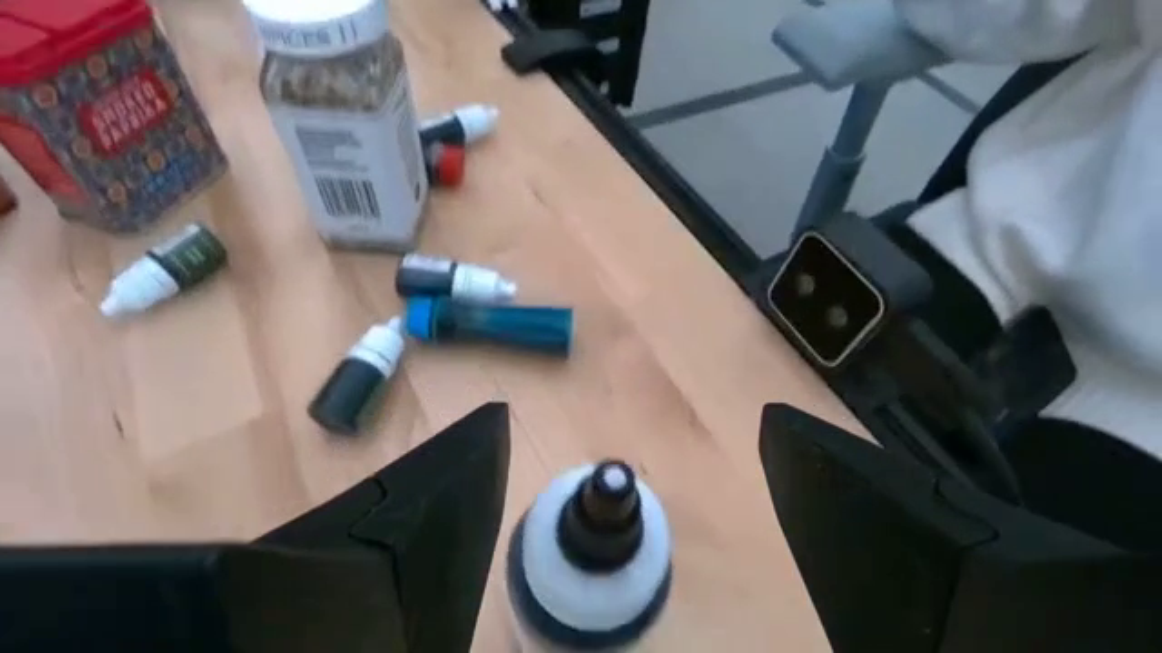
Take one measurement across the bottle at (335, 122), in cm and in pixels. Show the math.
True size ≈ 5.0 cm
Endpoints: (280, 133), (413, 108)
Apparent size = √((413 - 280)² + (133 - 108)²) = 135 px
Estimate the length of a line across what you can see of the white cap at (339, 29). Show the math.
True size ≈ 4.0 cm
Endpoints: (256, 29), (387, 29)
Apparent size = 387 - 256 = 131 px
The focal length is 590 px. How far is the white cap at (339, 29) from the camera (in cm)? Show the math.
Depth = focal length × true size / apparent size = 590 × 4.0 / 131 = 18.0 cm
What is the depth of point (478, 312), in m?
0.234
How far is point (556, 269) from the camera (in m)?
0.268
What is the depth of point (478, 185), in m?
0.297
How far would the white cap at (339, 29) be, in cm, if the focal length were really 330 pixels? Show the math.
Depth = focal length × true size / apparent size = 330 × 4.0 / 131 = 10.1 cm
